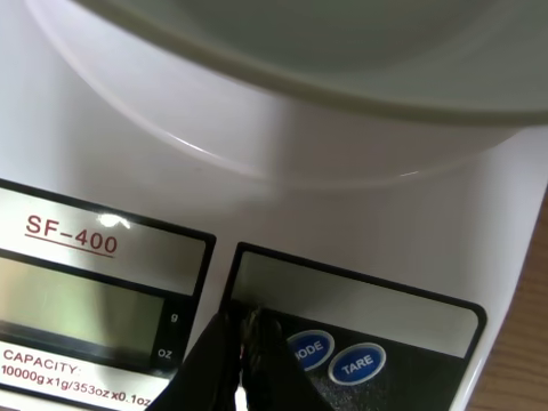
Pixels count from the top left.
The physical length of the TARE button at [357, 365] comes to roughly 1.6cm.
The photo places the MODE button at [306, 349] at a depth of 9.6cm.
The camera is separated from the TARE button at [357, 365] by 9.7cm.
The range from the camera to the scale is 8.7cm.
